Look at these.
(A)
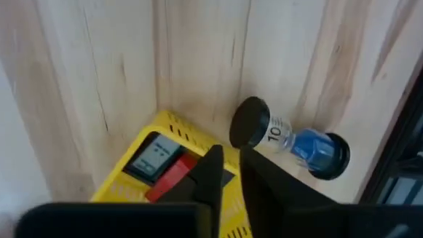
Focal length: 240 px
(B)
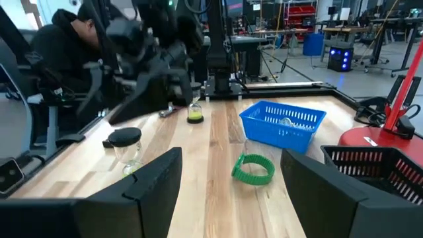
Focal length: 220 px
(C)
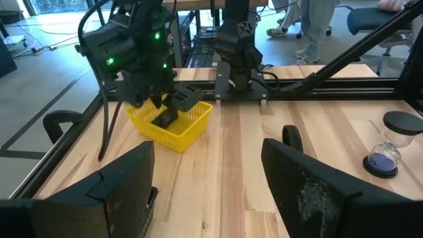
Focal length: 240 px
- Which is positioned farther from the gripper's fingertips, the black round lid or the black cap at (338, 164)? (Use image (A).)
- The black cap.
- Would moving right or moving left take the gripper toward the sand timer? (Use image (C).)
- Right.
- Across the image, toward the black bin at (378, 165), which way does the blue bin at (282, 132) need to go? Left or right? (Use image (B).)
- Right.
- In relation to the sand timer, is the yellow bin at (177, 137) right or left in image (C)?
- Left.
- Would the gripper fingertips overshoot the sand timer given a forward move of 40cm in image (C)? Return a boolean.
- True
